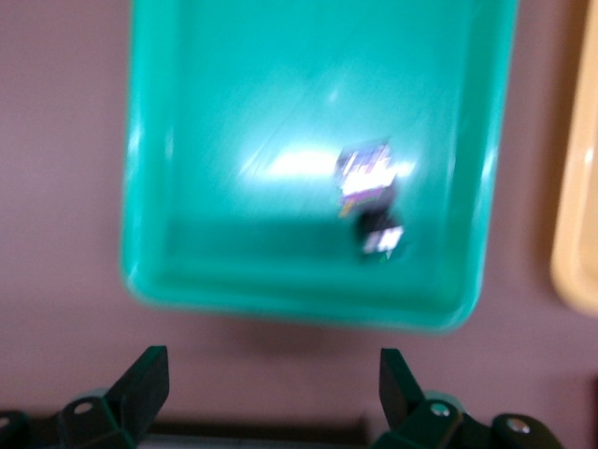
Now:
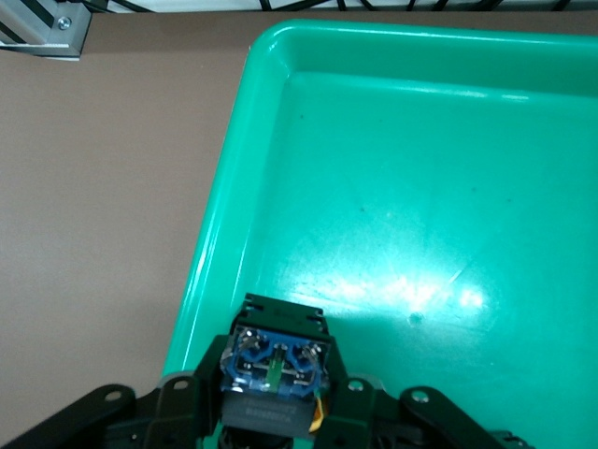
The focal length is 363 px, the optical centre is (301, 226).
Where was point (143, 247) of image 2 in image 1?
[82, 59]
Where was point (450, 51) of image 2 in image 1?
out of view
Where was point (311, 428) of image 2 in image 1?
moved
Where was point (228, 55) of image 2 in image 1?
out of view
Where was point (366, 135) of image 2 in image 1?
out of view
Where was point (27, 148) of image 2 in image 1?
out of view
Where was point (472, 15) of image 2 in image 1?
out of view
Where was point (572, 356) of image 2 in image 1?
[420, 98]
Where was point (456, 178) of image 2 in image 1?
out of view
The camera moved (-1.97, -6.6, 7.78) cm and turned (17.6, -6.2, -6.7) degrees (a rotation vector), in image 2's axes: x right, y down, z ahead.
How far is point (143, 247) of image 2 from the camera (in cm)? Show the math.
Same point in image 1: (82, 59)
Lens distortion: small
With the camera's turn undone = (82, 59) rotated by (-17.6, 6.2, 6.7) degrees = (161, 167)
Disparity in y = 167 - 247 = -80 px
Pixels from centre = 167 - 226 = -59 px
Depth = (focal length * move down - pixels from centre * move ahead) / disparity = (363 * (-6.6) - (-59) * 7.78) / (-80) = (-2395.8 - (-459.02)) / (-80) = -1936.78 / (-80) = 24.2 cm
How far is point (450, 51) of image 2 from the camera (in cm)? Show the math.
Same point in image 1: out of view, so can't triangulate
Estimated depth ~ 21.5 cm
